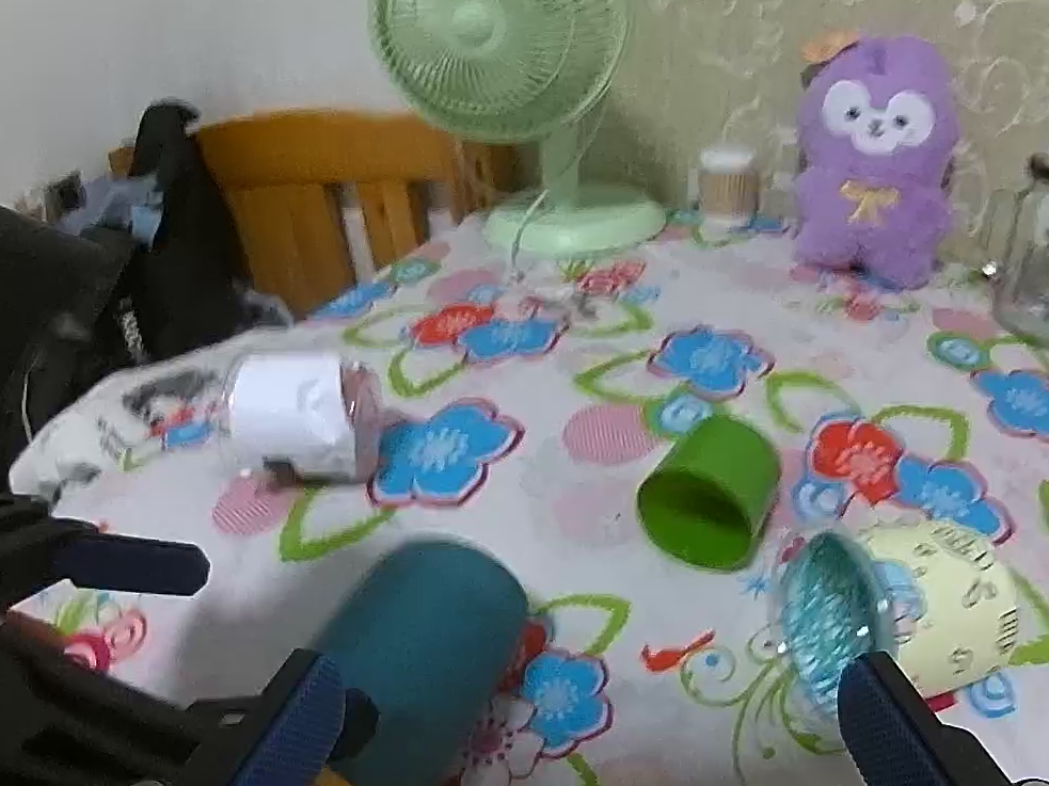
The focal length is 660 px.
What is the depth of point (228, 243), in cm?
91.0
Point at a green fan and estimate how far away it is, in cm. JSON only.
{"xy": [496, 5], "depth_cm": 38.5}
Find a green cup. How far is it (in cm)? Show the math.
Pixel: (703, 506)
Endpoints: (681, 559), (736, 421)
Apparent size = √((736 - 681)² + (559 - 421)²) = 149 px
Real size ≈ 6.5 cm
Depth = focal length · real size / apparent size = 660 · 6.5 / 149 = 28.8 cm
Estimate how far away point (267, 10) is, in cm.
67.3
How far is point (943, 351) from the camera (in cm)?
41.2
